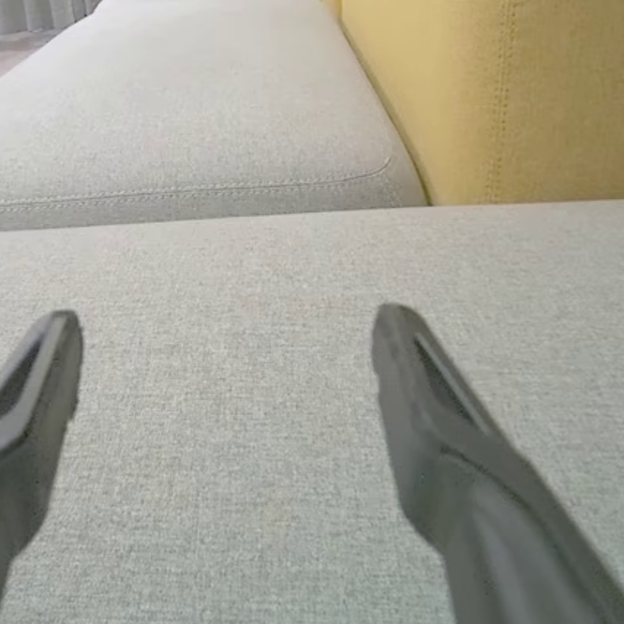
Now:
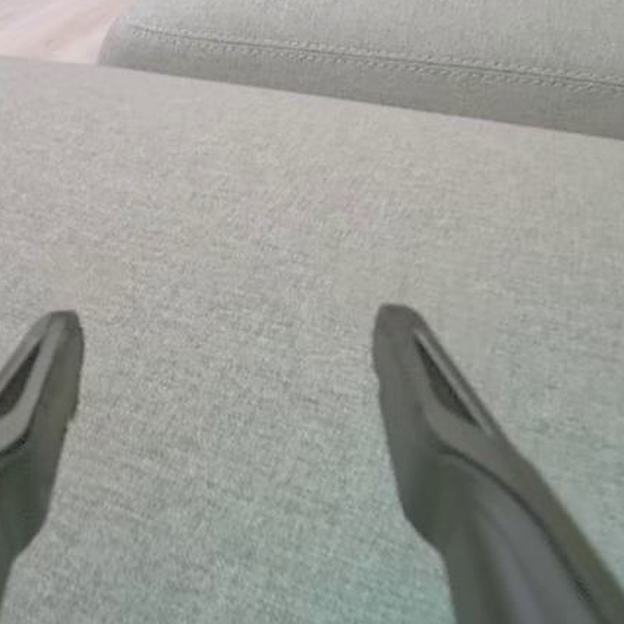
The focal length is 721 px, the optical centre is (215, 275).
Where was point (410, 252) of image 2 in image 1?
[40, 294]
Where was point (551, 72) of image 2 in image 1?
[168, 189]
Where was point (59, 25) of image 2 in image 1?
out of view
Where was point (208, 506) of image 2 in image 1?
out of view
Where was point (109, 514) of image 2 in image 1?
out of view
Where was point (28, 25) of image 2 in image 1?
out of view
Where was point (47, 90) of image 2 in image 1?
out of view
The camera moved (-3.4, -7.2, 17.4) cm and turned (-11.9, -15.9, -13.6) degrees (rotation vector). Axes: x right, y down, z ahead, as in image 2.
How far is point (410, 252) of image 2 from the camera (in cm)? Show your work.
Same point in image 1: (40, 294)
Lens distortion: small
Corrected for the turn = (40, 294) rotated by (11.9, 15.9, 13.6) degrees = (259, 127)
Disparity in x = 259 − 410 = -151 px
Pixels from centre = 259 − 215 = 44 px
Depth = (focal length × move right − pixels from centre × move ahead) / disparity = (721 × (-3.4) − 44 × 17.4) / (-151) = (-2451.4 − 765.6) / (-151) = -3217 / (-151) = 21.3 cm
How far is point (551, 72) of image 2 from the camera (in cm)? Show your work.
Same point in image 1: (168, 189)
Lens distortion: small
Corrected for the turn = (168, 189) rotated by (11.9, 15.9, 13.6) degrees = (414, 43)
Disparity in x = 414 − 551 = -137 px
Pixels from centre = 414 − 215 = 199 px
Depth = (focal length × move right − pixels from centre × move ahead) / disparity = (721 × (-3.4) − 199 × 17.4) / (-137) = (-2451.4 − 3462.6) / (-137) = -5914 / (-137) = 43.2 cm
